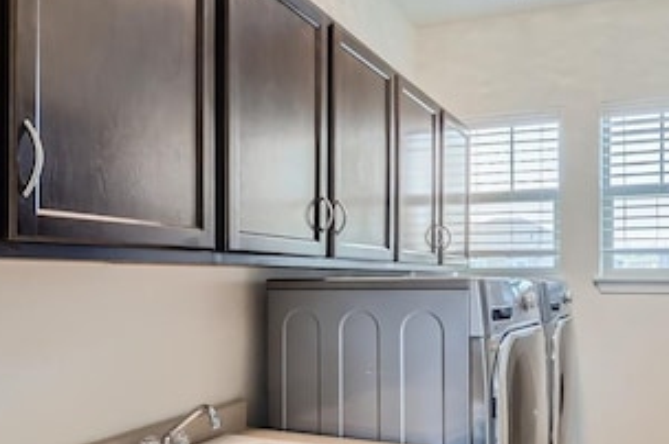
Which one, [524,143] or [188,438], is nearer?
[188,438]

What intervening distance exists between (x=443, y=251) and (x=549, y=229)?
0.88 m

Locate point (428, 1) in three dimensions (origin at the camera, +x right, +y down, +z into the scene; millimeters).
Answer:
(496, -1121, 3341)

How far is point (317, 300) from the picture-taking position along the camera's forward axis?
6.57 feet

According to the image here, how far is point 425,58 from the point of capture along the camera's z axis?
144 inches

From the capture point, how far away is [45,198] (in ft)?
3.36

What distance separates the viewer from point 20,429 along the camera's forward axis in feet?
4.53

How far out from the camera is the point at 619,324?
304 centimetres

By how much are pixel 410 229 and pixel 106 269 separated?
1.14 m

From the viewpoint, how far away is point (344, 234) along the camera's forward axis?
1.92 metres

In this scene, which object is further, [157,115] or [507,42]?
[507,42]

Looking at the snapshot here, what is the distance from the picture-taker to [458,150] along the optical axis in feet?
9.72

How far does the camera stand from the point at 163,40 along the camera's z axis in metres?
1.29

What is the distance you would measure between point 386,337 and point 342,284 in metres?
0.22

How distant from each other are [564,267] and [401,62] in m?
1.40

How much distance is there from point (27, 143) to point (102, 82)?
0.66ft

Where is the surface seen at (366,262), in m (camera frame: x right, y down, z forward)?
(0.11, 0.14, 2.07)

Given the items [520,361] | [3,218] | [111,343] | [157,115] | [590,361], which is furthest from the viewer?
[590,361]

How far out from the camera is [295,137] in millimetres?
1682

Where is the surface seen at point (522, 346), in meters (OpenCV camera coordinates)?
(0.62, 0.41, 2.01)

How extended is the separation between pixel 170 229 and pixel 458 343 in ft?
2.85

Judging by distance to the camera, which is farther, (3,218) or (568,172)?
(568,172)

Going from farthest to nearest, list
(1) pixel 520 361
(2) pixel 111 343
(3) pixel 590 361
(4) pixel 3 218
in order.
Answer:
(3) pixel 590 361
(1) pixel 520 361
(2) pixel 111 343
(4) pixel 3 218
